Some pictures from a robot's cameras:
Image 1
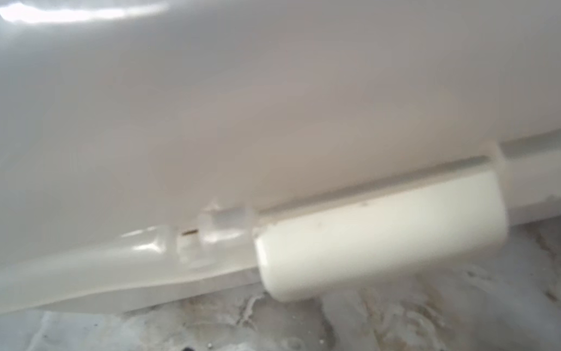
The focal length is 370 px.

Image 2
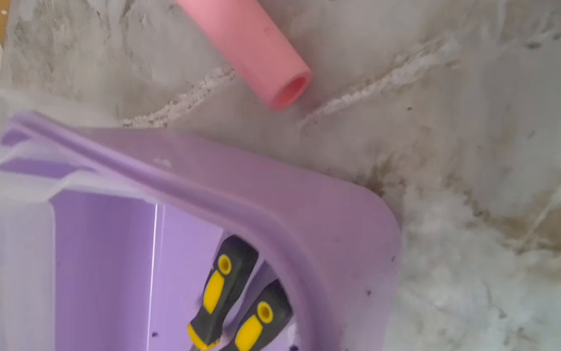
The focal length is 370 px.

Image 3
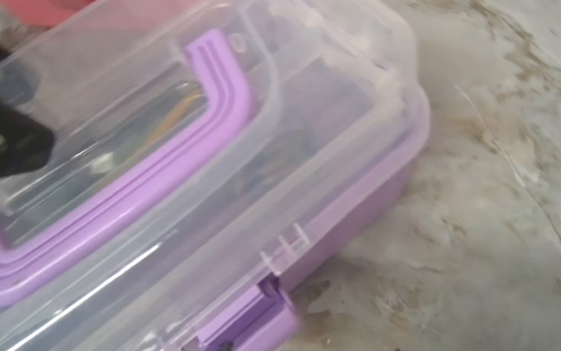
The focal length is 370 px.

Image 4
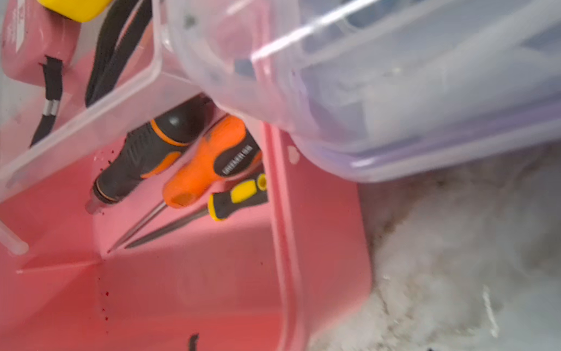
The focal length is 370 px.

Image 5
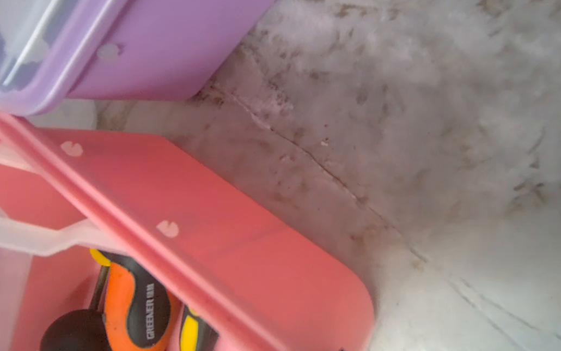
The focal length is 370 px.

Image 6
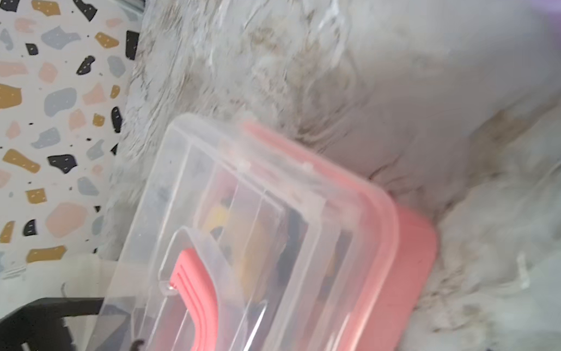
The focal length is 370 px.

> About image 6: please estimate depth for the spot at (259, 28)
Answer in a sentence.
Measured from the camera, the spot at (259, 28) is 414 millimeters away.
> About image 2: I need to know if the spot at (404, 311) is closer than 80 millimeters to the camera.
no
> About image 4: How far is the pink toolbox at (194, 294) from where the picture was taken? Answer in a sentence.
The pink toolbox at (194, 294) sits 252 millimeters from the camera.
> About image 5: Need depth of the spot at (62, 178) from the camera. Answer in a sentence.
Seen from the camera, the spot at (62, 178) lies at a depth of 110 millimeters.
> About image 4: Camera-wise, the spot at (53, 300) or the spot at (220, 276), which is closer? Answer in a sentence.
Of the spot at (53, 300) and the spot at (220, 276), the lower depth value goes to the spot at (220, 276).
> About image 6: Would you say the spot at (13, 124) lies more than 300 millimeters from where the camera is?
yes
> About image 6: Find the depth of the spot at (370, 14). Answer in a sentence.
The camera sees the spot at (370, 14) at a depth of 299 millimeters.
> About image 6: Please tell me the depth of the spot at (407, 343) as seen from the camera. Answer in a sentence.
The spot at (407, 343) appears at a camera distance of 226 millimeters.
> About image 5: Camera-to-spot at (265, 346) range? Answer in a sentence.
The camera is separated from the spot at (265, 346) by 83 millimeters.
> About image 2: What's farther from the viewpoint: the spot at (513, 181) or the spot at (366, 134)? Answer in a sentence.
In terms of distance to the camera, between the spot at (513, 181) and the spot at (366, 134) the larger belongs to the spot at (366, 134).
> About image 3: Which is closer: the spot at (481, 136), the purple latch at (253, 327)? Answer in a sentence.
Of the spot at (481, 136) and the purple latch at (253, 327), the camera is closer to the purple latch at (253, 327).
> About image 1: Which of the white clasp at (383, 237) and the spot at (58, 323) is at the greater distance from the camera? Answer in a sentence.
Of the white clasp at (383, 237) and the spot at (58, 323), the one sitting further away is the spot at (58, 323).
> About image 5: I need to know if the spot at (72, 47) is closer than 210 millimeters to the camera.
yes
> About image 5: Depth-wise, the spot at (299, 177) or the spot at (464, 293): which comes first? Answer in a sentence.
In the comparison between the spot at (299, 177) and the spot at (464, 293), the closer to the camera is the spot at (464, 293).
